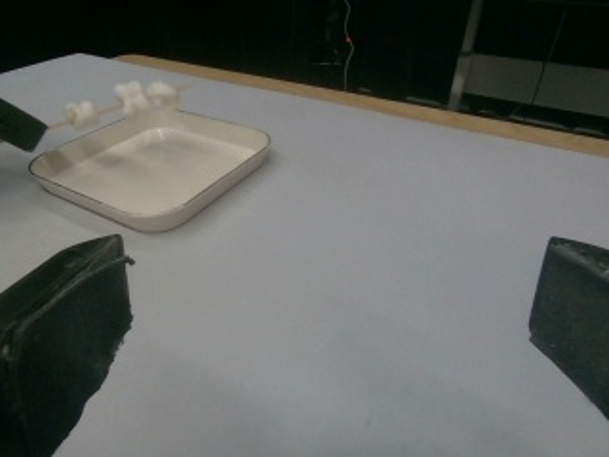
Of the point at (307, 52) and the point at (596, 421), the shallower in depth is the point at (596, 421).
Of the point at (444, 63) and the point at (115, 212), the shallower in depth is the point at (115, 212).
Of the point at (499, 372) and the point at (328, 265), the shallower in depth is the point at (499, 372).
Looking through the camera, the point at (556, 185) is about 327 millimetres away.
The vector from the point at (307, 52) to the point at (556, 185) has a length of 1569 millimetres.
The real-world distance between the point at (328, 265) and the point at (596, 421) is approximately 142 millimetres.
